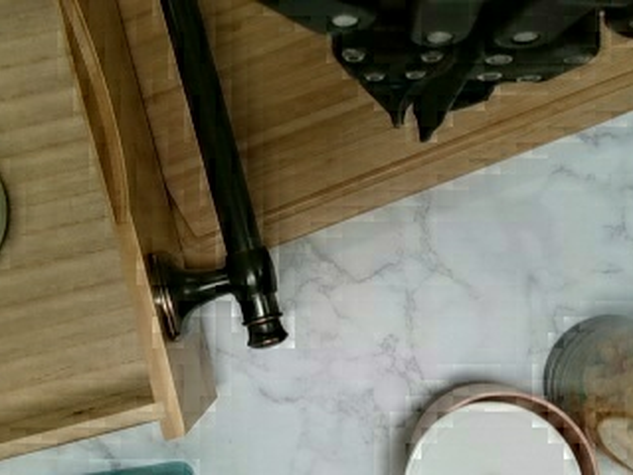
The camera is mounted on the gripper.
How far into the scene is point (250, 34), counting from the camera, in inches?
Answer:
I'd estimate 16.8 in.
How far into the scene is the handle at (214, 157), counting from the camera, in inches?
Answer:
I'd estimate 13.8 in.
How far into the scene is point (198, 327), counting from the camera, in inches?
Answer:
I'd estimate 15.6 in.
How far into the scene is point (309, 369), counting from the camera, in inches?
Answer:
I'd estimate 16.9 in.
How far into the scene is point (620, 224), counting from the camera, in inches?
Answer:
I'd estimate 16.9 in.
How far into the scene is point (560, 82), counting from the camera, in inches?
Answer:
I'd estimate 16.8 in.
